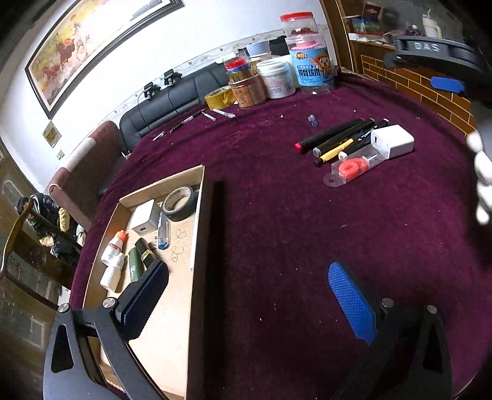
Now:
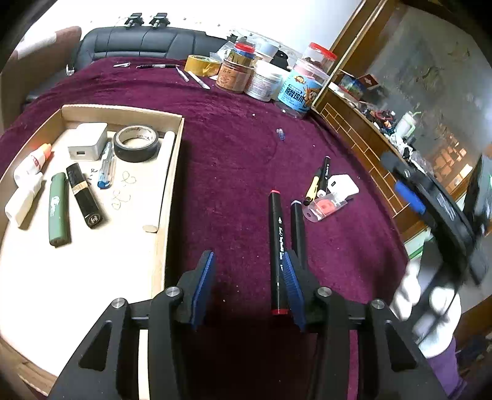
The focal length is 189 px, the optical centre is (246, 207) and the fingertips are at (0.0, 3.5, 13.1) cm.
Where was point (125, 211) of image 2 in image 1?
[181, 260]
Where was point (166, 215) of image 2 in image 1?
[194, 256]
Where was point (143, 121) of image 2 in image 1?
[179, 184]
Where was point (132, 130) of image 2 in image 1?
[175, 194]
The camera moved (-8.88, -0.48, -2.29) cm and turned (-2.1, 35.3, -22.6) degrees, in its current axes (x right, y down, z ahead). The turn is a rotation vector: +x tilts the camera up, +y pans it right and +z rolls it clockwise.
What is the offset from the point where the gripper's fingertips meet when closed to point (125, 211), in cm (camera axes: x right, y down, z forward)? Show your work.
Same point in image 1: (181, 260)
Lens distortion: large, but it mostly cancels out here
Without the rotation = (181, 260) rotated by (2.1, -35.3, 22.6) degrees = (-43, 204)
Disparity in x = -43 - 125 = -168 px
Pixels from centre = -43 - 246 = -289 px
Depth = (focal length * move right - pixels from centre * move ahead) / disparity = (189 * (-8.88) - (-289) * (-2.29)) / (-168) = (-1678.32 - 661.81) / (-168) = -2340.13 / (-168) = 13.9 cm
Right of the camera ≈ -10.5 cm
Down from the camera ≈ 0.3 cm
Offset = (right, down, depth) - fingertips = (-10.5, 0.3, 13.9) - (0.0, 3.5, 13.1) = (-10.5, -3.2, 0.8) cm
Between the fingers? no
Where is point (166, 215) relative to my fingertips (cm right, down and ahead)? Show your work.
Same point in image 1: (194, 256)
Lens distortion: small
Without the rotation = (194, 256) rotated by (2.1, -35.3, 22.6) degrees = (-7, 205)
Disparity in x = -7 - 166 = -173 px
Pixels from centre = -7 - 246 = -253 px
Depth = (focal length * move right - pixels from centre * move ahead) / disparity = (189 * (-8.88) - (-253) * (-2.29)) / (-173) = (-1678.32 - 579.37) / (-173) = -2257.69 / (-173) = 13.1 cm
Right of the camera ≈ -5.9 cm
Down from the camera ≈ 0.6 cm
Offset = (right, down, depth) - fingertips = (-5.9, 0.6, 13.1) - (0.0, 3.5, 13.1) = (-5.9, -2.9, 0.0) cm
Between the fingers? no
